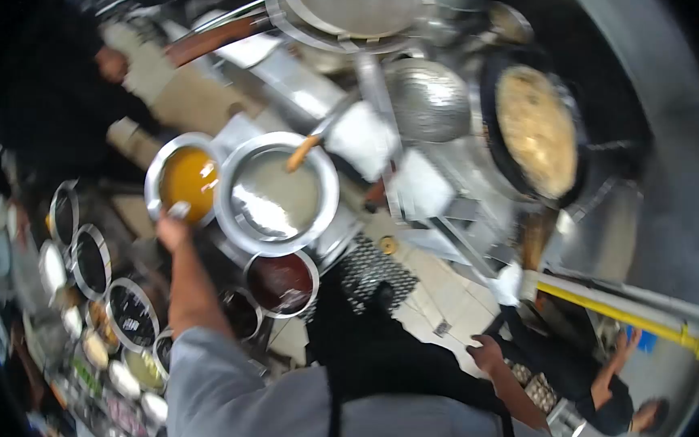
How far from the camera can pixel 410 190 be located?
53.3 cm

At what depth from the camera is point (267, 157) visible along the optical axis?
64.0cm

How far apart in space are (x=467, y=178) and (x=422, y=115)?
0.668 ft

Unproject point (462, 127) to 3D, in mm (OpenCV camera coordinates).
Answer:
(273, -225, 533)

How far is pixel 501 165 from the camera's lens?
51.8 cm

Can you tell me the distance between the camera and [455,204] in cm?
48.5

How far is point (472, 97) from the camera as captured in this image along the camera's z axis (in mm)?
495

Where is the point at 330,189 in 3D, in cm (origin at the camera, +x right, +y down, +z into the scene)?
(-4.4, -6.6, 56.5)

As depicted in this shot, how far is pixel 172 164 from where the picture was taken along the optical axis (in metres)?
0.59

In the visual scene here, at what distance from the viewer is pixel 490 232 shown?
54.9cm

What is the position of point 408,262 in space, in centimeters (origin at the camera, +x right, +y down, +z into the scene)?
(32.7, 24.2, 134.0)

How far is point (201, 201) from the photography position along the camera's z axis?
2.215 feet

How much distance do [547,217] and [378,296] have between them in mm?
897

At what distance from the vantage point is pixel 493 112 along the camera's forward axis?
46.9 centimetres
